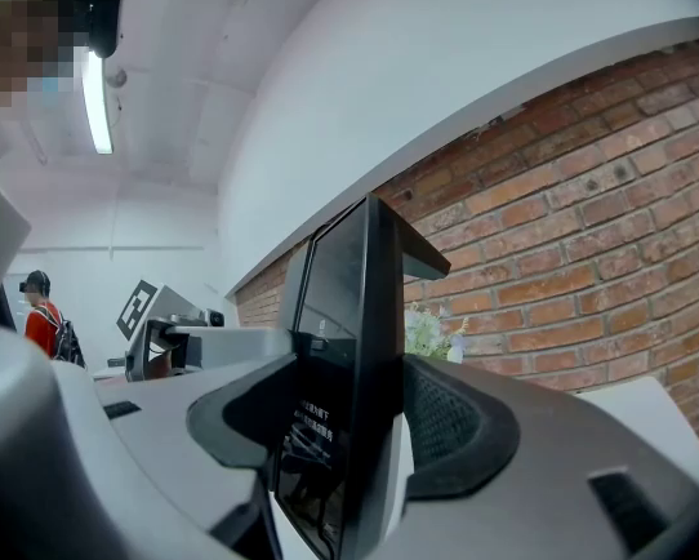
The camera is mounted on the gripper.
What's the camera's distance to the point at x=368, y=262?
0.10 metres
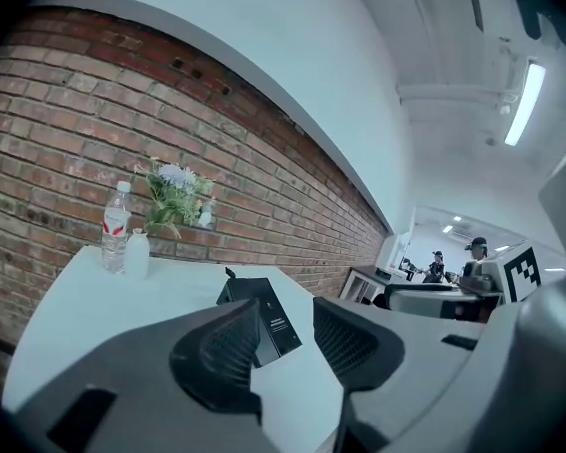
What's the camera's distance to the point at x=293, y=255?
0.89 metres
